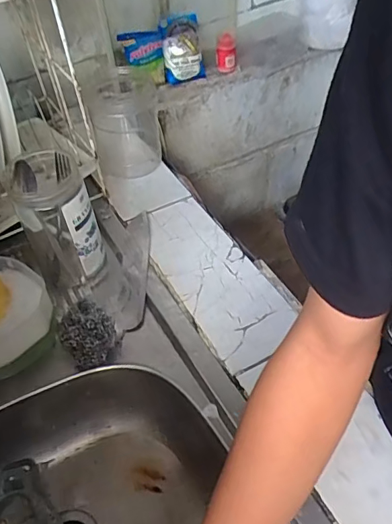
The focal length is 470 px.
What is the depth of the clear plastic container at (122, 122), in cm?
78.1
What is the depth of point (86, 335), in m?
0.55
